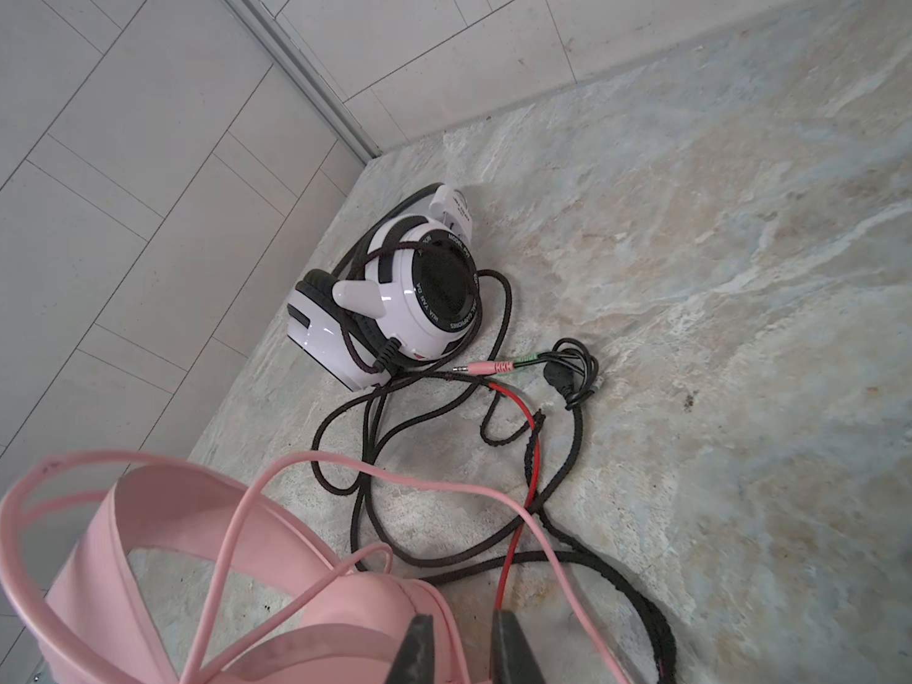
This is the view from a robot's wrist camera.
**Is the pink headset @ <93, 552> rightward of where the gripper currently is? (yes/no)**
No.

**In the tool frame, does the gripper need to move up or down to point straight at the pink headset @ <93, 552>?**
It's down.

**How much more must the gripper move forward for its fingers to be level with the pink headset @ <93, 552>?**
The pink headset @ <93, 552> is 5.6 centimetres ahead.

